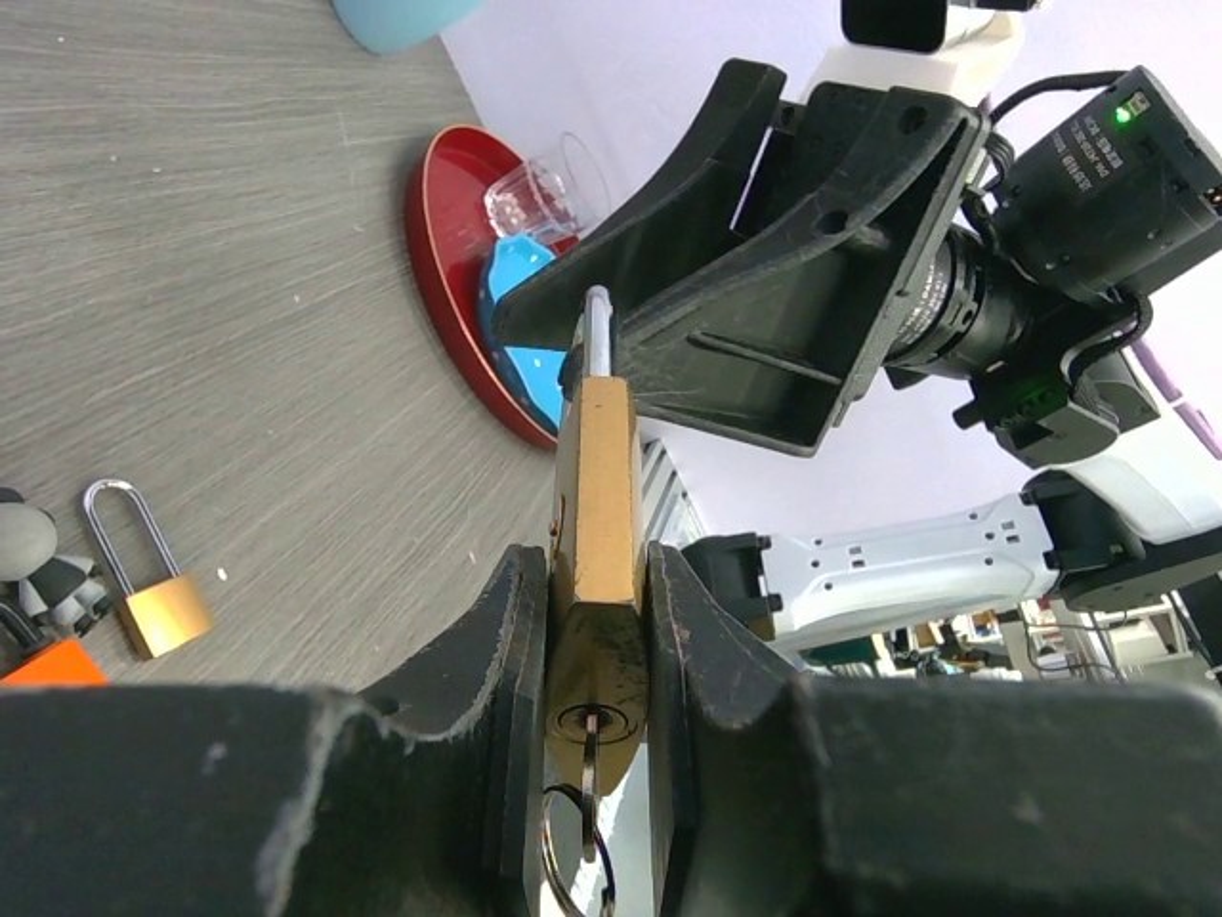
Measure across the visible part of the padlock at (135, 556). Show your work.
Actual size ≈ 7.3 cm
Edges: (99, 482), (180, 645)
Size in pixels = √((180 − 99)² + (645 − 482)²) = 182 px
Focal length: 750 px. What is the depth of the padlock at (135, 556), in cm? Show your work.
Distance from the camera = focal length × actual size / size in pixels = 750 × 7.3 / 182 = 30.1 cm
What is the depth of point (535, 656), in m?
0.11
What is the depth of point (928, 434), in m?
0.80
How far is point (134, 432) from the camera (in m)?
0.32
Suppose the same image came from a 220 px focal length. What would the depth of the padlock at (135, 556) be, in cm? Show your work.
Distance from the camera = focal length × actual size / size in pixels = 220 × 7.3 / 182 = 8.8 cm
